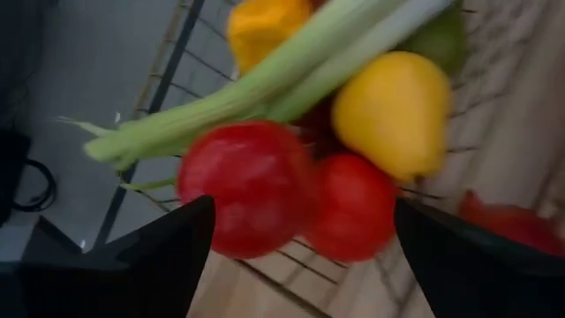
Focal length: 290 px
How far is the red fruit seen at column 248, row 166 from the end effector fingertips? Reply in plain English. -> I'd put it at 4.4 cm.
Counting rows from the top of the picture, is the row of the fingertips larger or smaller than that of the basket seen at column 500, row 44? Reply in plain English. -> The row number is larger for the fingertips.
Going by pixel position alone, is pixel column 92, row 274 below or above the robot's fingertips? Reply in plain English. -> Pixel column 92, row 274 appears below the robot's fingertips in the picture.
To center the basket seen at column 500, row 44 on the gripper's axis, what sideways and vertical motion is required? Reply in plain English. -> It's 17.5 cm to the right and 6.7 cm up in the gripper's frame.
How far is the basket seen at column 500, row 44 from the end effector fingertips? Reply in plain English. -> I'd put it at 25.2 cm.
